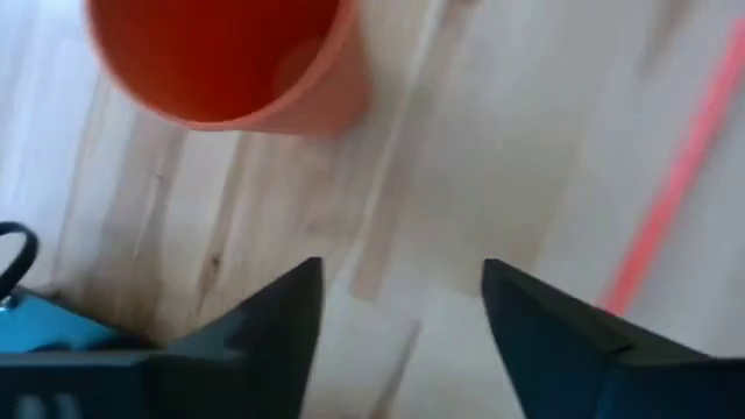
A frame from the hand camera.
Operator: Determine if the stick @ (675, 198) is positioned left of the end effector. Write 1 for yes and 0 for no.
Robot: 0
Operator: From the fingertips, how far forward (along the gripper axis) is the stick @ (675, 198)? Answer in a sentence.
Robot: The approach depth from the fingertips to the stick @ (675, 198) is about 88 millimeters.
